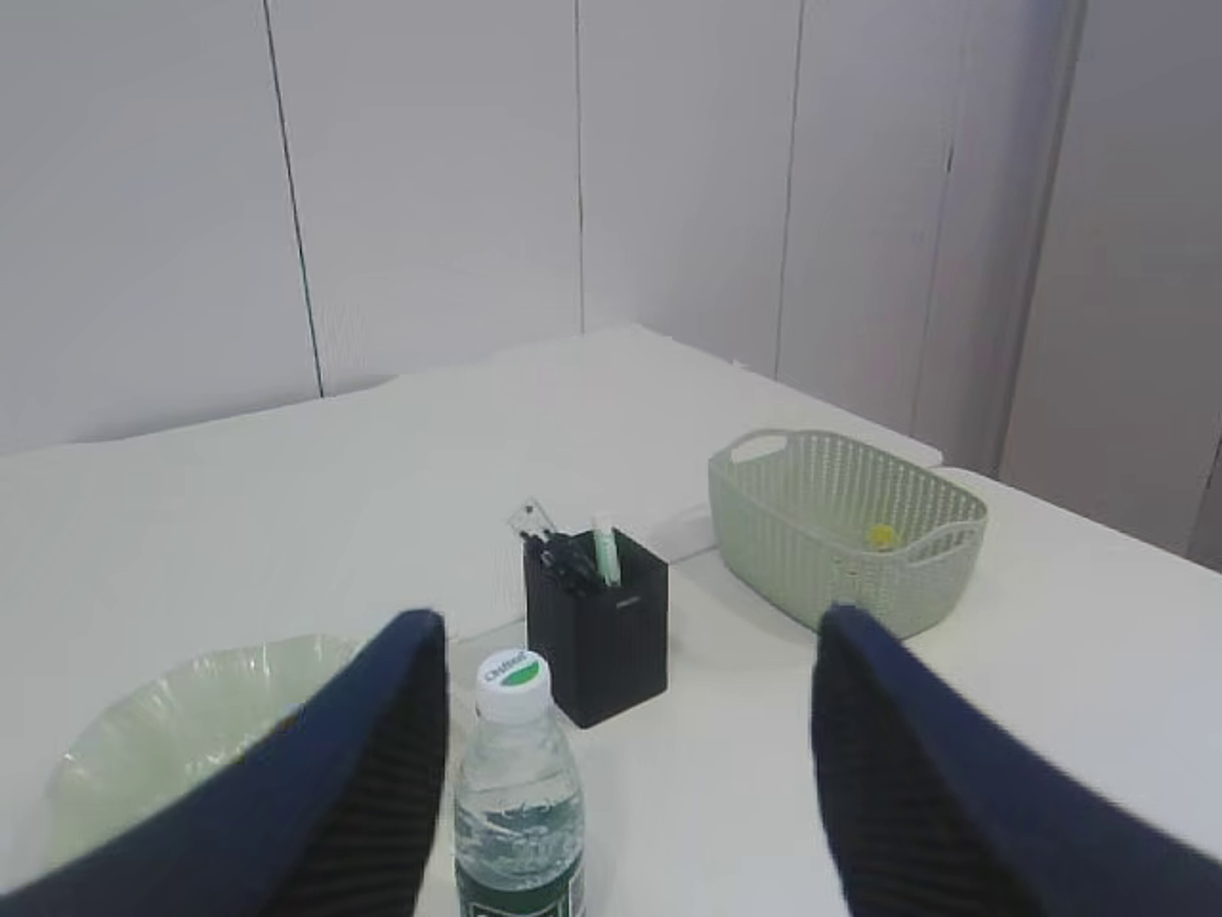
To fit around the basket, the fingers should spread 21.4 cm.
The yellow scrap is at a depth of 80.6 cm.
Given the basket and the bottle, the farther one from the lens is the basket.
